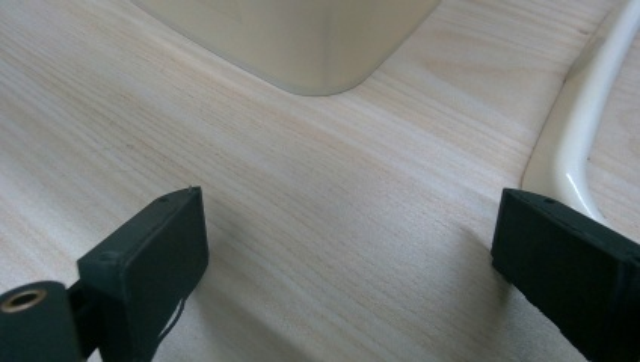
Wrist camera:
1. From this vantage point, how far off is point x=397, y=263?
9.9 centimeters
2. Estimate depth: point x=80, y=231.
10.4 centimeters
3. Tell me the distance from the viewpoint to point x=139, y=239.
6.0 centimeters
